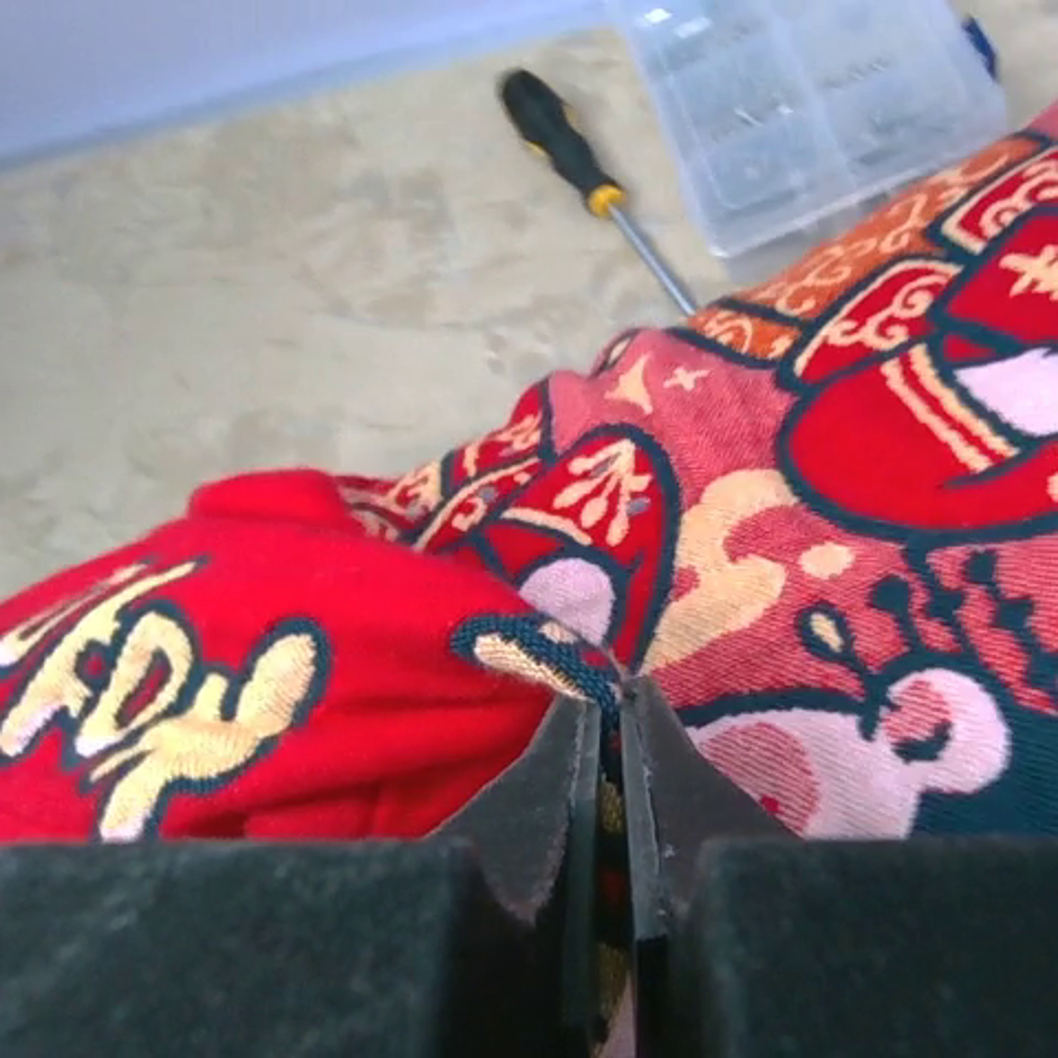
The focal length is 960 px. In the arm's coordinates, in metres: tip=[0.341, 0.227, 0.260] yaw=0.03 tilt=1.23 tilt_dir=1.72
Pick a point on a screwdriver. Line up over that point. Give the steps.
Screwdriver: at (534, 104)
Where the gripper would land: (822, 845)
Gap right in the image ≈ -0.109 m
Gap up in the image ≈ 0.363 m
Image right, in the arm's axes = (cos(yaw), sin(yaw)) = (cos(0.03), sin(0.03)) = (1.000, 0.030)
Image up, in the arm's axes = (-sin(yaw), cos(yaw)) = (-0.030, 1.000)
Move = gap right · image right + gap up · image up = -0.109 · (1.000, 0.030) + 0.363 · (-0.030, 1.000) = (-0.120, 0.360) m
Goal = tip + move = (0.341, 0.227) + (-0.120, 0.360) = (0.221, 0.587) m
Distance to move = √((-0.120)² + 0.360²) = 0.379 m
Lined up before the move (within 0.02 m)? 0.379 ≥ 0.02, so no
